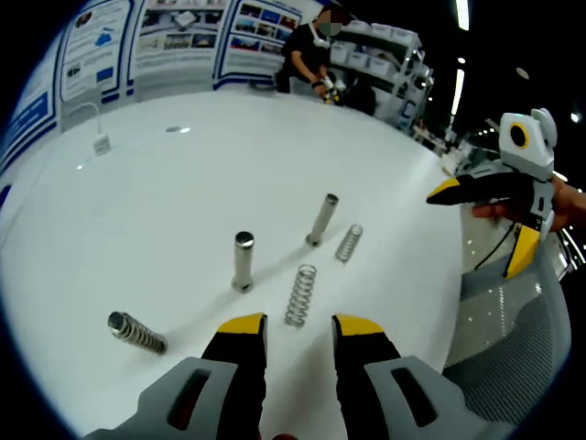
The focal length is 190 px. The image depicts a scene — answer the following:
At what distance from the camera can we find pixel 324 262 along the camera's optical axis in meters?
0.18

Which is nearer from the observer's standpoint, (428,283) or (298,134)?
(428,283)

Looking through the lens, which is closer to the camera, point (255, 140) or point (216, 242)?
point (216, 242)

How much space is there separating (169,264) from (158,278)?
17mm

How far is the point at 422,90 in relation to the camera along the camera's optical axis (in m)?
2.09

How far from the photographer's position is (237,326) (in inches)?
3.38

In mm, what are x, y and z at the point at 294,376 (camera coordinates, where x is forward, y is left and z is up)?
(104, 1, -105)

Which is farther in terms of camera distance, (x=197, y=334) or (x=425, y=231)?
(x=425, y=231)

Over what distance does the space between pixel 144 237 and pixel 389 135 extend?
1.14 m

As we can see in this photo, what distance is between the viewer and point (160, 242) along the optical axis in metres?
0.15

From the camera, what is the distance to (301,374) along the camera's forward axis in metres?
0.11

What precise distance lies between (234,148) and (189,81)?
0.82 metres

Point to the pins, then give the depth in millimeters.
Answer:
(243, 262), 116 millimeters

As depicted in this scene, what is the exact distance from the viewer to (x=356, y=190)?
308mm

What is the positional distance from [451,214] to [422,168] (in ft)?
1.02

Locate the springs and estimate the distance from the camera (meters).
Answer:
[300,294], 0.153 meters

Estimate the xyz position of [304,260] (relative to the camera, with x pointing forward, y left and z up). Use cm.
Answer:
(18.1, -0.8, -3.4)

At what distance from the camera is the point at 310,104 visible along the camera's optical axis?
0.92 meters

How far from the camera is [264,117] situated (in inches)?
19.65
